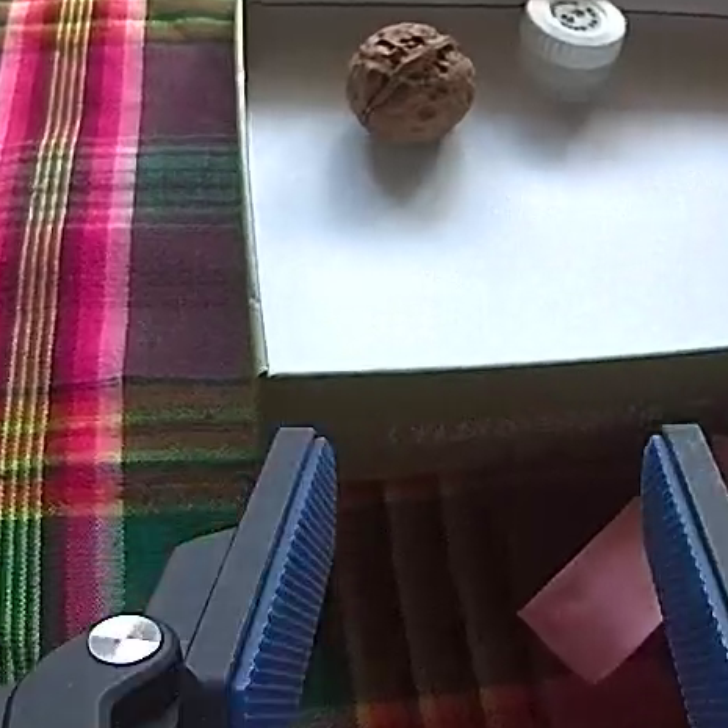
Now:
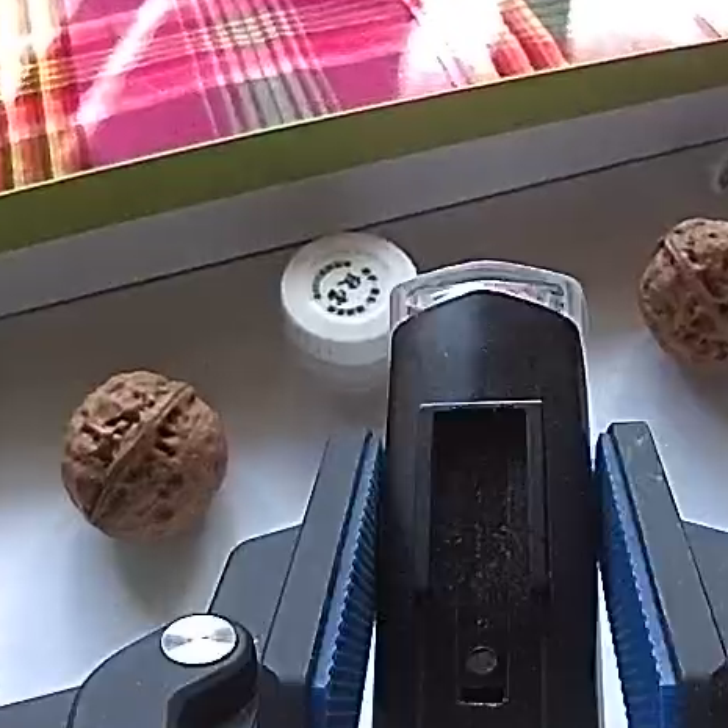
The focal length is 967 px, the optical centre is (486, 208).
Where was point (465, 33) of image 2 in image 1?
out of view
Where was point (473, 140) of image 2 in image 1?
out of view
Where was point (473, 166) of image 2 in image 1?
out of view
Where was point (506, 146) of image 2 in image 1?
out of view
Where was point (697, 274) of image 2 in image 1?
out of view
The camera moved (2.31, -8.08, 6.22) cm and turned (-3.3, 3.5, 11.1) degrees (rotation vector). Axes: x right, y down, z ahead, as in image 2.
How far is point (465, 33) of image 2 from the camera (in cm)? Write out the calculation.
Match in image 1: out of view, so can't triangulate
Estimated depth ~ 26.7 cm
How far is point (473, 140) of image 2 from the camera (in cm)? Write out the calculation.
Match in image 1: out of view, so can't triangulate
Estimated depth ~ 20.7 cm
